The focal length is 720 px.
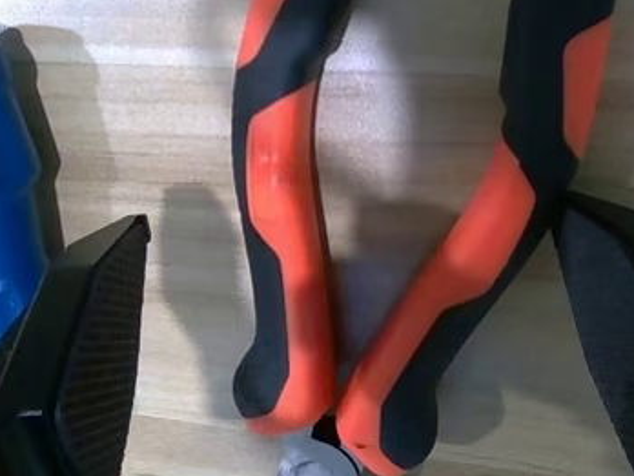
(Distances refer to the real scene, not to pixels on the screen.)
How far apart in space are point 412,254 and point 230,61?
0.050 metres

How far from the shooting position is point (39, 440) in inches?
3.23

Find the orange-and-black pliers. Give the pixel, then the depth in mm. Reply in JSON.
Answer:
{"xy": [469, 254], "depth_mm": 123}

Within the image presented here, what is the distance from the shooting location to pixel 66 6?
13.4cm

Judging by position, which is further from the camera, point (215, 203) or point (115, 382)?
point (215, 203)

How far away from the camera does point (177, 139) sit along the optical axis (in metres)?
0.141

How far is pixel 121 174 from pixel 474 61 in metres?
0.074

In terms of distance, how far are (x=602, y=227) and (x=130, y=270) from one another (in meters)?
0.072

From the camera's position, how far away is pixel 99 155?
146 millimetres

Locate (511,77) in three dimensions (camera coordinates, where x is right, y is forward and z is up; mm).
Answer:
(31, 112, 25)

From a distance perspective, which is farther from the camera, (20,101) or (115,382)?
(20,101)

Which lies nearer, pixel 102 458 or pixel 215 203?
pixel 102 458

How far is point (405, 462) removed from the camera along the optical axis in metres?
0.143

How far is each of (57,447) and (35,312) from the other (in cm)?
1.9

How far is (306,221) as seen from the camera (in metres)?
0.129

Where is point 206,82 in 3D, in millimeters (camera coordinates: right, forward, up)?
(-21, 135, 30)

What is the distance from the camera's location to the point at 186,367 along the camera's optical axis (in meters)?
0.164

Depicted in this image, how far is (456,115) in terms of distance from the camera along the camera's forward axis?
4.98 inches
